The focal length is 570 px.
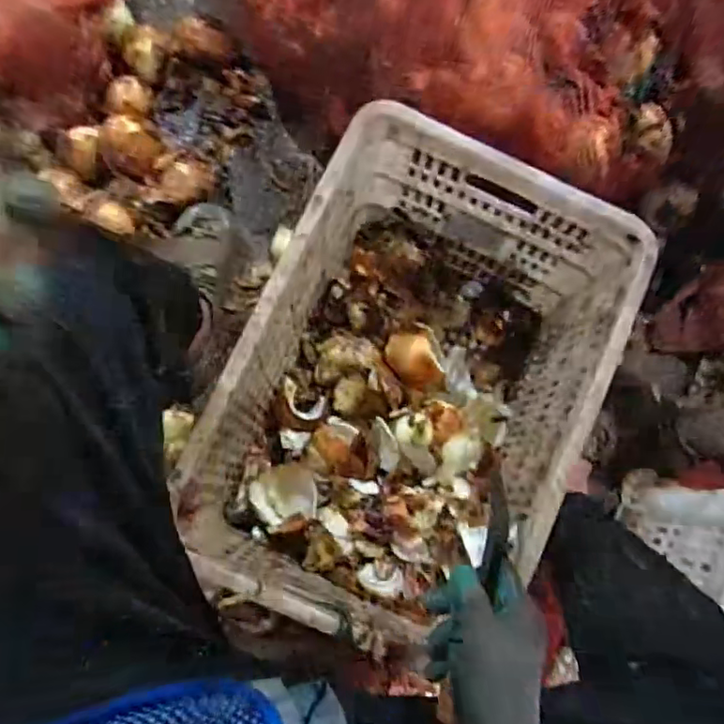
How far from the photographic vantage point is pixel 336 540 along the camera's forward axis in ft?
2.34

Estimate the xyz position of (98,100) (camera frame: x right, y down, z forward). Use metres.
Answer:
(-0.393, -0.384, 0.906)

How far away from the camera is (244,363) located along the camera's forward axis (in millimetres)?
579

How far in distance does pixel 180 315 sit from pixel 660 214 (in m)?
0.78

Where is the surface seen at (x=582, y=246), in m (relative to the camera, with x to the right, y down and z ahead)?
(0.270, -0.138, 0.708)

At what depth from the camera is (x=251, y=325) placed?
0.58 metres

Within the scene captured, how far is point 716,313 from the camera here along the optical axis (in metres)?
0.97

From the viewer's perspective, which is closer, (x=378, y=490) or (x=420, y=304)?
(x=378, y=490)

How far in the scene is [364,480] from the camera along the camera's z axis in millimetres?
735

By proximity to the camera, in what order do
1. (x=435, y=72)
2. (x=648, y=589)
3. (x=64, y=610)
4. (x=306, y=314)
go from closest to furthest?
(x=64, y=610), (x=648, y=589), (x=435, y=72), (x=306, y=314)

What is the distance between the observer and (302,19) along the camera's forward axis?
0.76m

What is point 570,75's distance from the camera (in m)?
0.72

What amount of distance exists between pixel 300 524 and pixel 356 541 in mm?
76

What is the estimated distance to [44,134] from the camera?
33.46 inches

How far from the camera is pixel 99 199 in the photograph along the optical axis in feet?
2.72

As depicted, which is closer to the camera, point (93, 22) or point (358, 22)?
point (358, 22)

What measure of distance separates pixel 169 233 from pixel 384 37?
39.9 centimetres

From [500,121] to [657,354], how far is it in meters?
0.52

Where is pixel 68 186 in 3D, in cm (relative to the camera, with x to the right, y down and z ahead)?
(-39.9, -23.5, 81.8)

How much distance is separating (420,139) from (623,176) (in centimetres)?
32.3

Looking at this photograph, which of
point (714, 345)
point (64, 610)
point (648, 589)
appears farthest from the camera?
point (714, 345)

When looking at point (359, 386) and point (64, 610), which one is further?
point (359, 386)

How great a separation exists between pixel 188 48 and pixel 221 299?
15.08 inches
